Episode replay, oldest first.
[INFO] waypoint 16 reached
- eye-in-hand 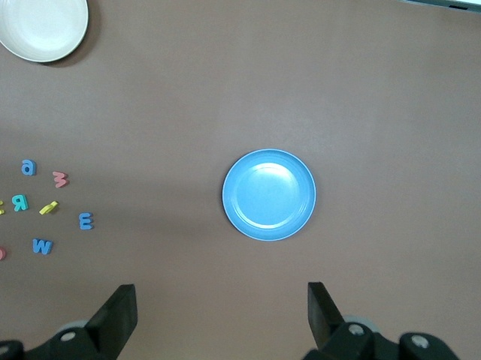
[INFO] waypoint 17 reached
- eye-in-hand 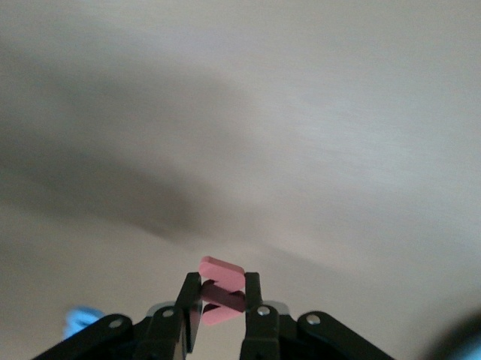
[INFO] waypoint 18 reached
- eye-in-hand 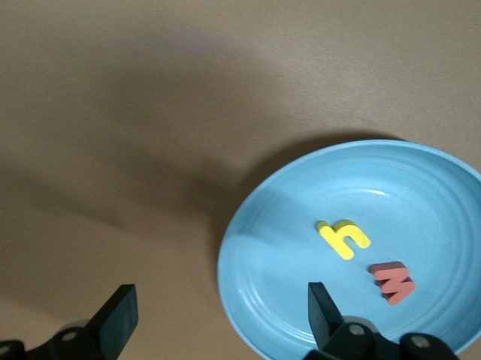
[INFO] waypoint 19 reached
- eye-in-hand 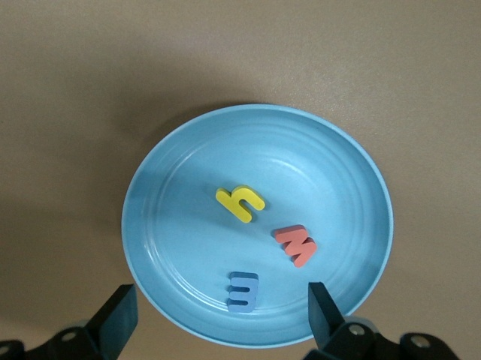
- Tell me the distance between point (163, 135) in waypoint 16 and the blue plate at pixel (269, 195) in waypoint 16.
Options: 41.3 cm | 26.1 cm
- 26.1 cm
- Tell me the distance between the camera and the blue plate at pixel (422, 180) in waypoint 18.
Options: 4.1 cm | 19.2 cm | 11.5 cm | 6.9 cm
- 19.2 cm
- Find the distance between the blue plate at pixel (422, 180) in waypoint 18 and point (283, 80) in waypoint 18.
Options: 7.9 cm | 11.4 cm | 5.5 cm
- 11.4 cm
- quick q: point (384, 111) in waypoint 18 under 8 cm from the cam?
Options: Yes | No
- No
